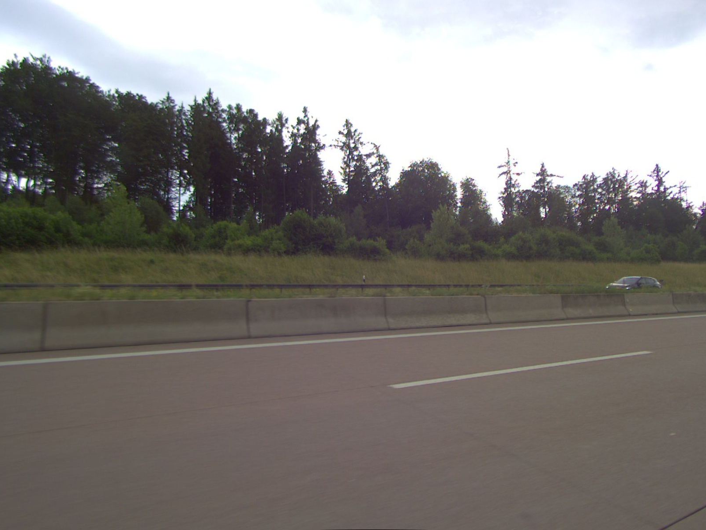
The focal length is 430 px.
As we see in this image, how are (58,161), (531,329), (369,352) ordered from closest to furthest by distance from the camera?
(369,352) < (531,329) < (58,161)

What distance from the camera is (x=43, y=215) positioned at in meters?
32.5

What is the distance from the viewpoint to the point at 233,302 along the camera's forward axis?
945 centimetres

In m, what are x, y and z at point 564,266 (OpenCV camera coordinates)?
(25.78, 0.11, 51.67)

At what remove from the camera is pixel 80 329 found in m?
8.09

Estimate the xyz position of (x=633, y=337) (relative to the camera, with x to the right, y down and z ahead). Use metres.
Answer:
(6.43, 1.59, 9.59)

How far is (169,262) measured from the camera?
31864 mm

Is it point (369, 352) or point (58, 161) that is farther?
point (58, 161)

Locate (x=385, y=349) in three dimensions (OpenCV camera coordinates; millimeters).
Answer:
(601, 1459, 7803)

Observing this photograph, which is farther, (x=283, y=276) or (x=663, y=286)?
(x=283, y=276)

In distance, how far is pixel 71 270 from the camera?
2792cm

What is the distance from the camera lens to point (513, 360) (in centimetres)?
695

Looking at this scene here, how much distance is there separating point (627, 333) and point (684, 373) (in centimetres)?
444

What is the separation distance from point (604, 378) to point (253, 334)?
6555mm

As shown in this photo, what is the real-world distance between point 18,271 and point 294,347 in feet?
83.2

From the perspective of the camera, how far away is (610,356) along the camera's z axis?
7.40 metres

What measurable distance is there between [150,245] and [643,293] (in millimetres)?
34867

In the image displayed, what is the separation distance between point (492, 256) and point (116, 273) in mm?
37652

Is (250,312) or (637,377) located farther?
(250,312)

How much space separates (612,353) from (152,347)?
826 centimetres

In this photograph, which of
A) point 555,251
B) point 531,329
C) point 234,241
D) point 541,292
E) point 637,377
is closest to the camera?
point 637,377

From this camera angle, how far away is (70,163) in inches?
2912

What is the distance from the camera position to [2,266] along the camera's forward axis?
27.0 m
